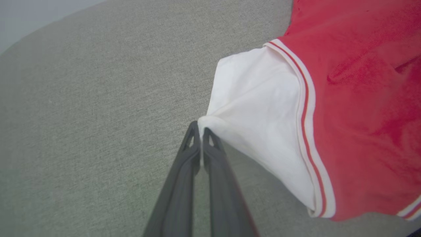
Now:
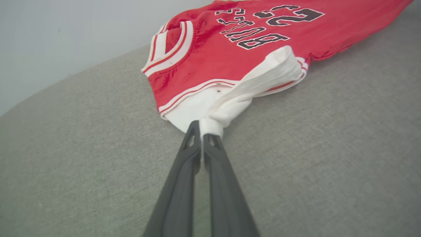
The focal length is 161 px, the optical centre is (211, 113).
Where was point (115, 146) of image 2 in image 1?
[113, 61]
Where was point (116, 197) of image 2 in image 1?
[114, 94]
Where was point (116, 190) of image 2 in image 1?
[114, 89]
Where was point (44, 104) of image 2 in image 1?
[48, 35]
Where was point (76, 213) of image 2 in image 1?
[81, 105]
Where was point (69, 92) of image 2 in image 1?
[70, 25]
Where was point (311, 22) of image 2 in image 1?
out of view
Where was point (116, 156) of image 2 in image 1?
[114, 67]
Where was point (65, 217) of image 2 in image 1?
[72, 108]
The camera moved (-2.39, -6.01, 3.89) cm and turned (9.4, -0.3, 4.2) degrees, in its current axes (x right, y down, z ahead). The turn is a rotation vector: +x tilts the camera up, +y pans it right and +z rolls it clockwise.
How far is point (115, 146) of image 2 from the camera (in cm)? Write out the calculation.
Match in image 1: (113, 61)
Lens distortion: small
With the camera's turn undone = (113, 61) rotated by (-9.4, 0.3, -4.2) degrees = (115, 96)
Parallax in y = 96 - 146 = -50 px
Pixels from centre = 96 - 113 = -17 px
Depth = (focal length * move down - pixels from centre * move ahead) / parallax = (161 * (-6.01) - (-17) * 3.89) / (-50) = (-967.61 - (-66.13)) / (-50) = -901.48 / (-50) = 18.0 cm
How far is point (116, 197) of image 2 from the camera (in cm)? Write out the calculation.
Match in image 1: (114, 94)
Lens distortion: small
With the camera's turn undone = (114, 94) rotated by (-9.4, 0.3, -4.2) degrees = (115, 128)
Parallax in y = 128 - 197 = -69 px
Pixels from centre = 128 - 113 = 15 px
Depth = (focal length * move down - pixels from centre * move ahead) / parallax = (161 * (-6.01) - 15 * 3.89) / (-69) = (-967.61 - 58.35) / (-69) = -1025.96 / (-69) = 14.9 cm
